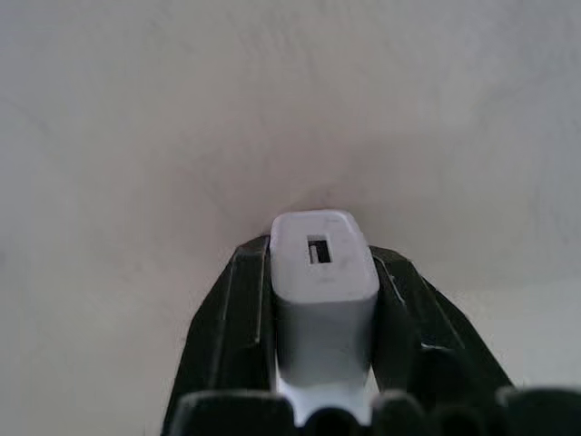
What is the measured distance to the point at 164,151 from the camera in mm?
94

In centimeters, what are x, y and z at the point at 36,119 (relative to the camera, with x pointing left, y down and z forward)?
(6.2, -2.4, 8.9)

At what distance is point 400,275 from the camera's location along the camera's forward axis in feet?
0.247

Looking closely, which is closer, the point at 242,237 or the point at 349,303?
the point at 349,303

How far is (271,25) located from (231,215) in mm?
50

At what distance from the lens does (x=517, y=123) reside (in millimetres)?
96

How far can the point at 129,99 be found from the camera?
87 millimetres

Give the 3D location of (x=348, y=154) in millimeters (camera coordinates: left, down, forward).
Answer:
(-17, -17, 97)

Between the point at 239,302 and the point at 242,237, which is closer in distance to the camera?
the point at 239,302

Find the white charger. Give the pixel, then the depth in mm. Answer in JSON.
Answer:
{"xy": [324, 272], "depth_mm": 75}

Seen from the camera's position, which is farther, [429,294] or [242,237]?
[242,237]

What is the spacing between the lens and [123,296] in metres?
0.118

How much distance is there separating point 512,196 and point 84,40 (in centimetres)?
12.2

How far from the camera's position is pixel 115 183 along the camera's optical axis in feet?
0.320

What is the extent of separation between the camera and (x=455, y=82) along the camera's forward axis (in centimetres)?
9.0

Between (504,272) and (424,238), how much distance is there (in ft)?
0.116

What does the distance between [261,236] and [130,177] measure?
0.039 meters

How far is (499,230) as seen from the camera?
0.113 metres
